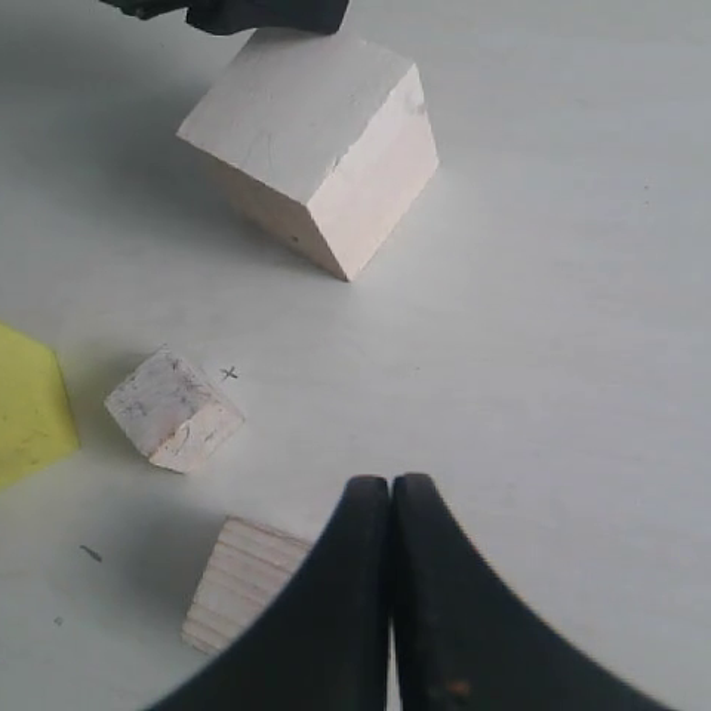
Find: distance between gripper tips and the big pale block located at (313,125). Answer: Approx. 23.5 cm
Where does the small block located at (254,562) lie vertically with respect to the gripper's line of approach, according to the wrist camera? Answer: Down 11.2 cm
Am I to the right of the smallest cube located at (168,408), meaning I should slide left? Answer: Yep
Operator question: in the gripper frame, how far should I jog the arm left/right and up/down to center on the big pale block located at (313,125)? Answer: Left 2.9 cm; up 4.5 cm
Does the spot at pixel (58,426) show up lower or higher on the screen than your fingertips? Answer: Higher
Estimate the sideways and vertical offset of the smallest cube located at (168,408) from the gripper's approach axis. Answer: Left 9.4 cm; down 7.4 cm
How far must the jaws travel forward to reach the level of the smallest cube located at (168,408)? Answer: Approx. 19.3 cm
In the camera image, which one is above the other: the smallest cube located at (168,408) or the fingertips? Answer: The smallest cube located at (168,408)
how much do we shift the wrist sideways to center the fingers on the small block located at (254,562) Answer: Left 5.0 cm
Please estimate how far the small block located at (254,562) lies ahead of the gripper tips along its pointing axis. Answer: Approx. 13.6 cm
